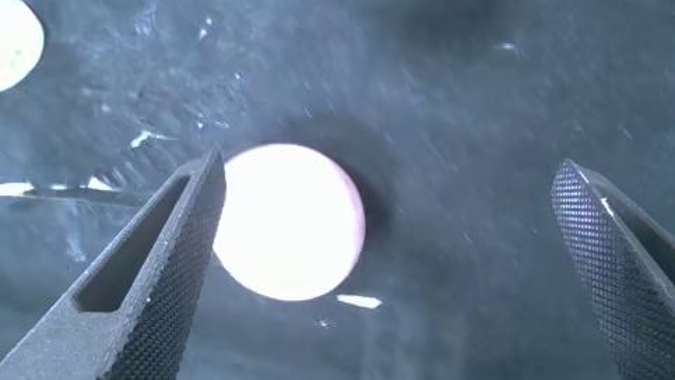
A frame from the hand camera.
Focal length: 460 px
Is the distance from the camera to the spot at column 62, row 338 smaller than the distance from the camera to the spot at column 440, row 11?
=> Yes.
Is the distance from the camera to the spot at column 274, row 123 smaller than the distance from the camera to the spot at column 204, row 356?
=> Yes.
Is the distance from the camera to the spot at column 37, row 278 smaller than the distance from the camera to the spot at column 576, row 326?
=> No.
Is it more than 0.4 meters from the camera to the spot at column 538, row 148?
=> No.
